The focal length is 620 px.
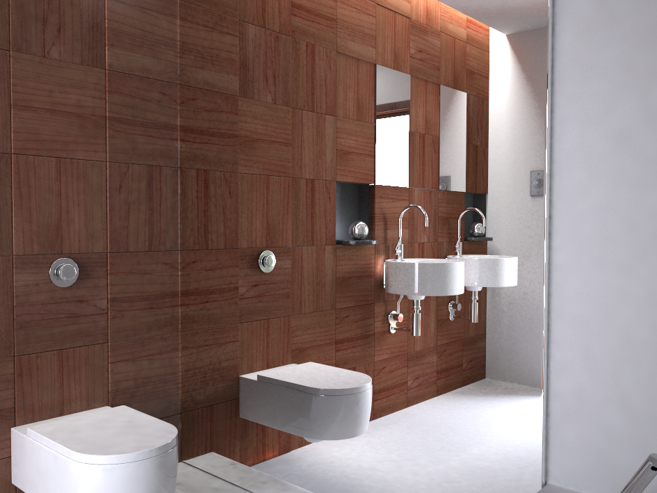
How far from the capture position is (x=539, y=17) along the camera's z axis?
1411 millimetres

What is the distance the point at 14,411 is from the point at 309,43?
58.2 inches

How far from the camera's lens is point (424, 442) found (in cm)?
164

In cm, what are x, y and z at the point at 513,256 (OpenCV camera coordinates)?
(44, 2, 146)

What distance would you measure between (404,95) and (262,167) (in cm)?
59

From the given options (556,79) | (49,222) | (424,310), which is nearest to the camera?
(556,79)

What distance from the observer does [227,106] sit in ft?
7.08

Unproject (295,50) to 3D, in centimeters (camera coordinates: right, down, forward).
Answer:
(-10, -61, 193)

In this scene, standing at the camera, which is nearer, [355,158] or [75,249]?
[355,158]

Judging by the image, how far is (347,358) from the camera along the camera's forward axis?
5.96 feet

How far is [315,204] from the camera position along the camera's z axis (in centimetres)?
189

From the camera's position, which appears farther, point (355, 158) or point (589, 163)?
point (355, 158)

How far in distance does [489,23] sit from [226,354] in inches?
54.3

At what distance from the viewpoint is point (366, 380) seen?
5.81ft

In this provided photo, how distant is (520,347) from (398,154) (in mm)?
596

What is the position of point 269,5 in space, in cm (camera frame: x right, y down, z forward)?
(-19, -78, 200)

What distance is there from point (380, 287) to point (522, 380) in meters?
0.46

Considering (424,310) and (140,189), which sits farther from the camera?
(140,189)

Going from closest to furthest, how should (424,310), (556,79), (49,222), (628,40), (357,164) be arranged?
(628,40) < (556,79) < (424,310) < (357,164) < (49,222)

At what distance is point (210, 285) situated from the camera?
7.37ft

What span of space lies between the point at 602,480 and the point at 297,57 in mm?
1422

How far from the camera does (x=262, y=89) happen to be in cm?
203

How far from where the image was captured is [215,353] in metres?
2.24
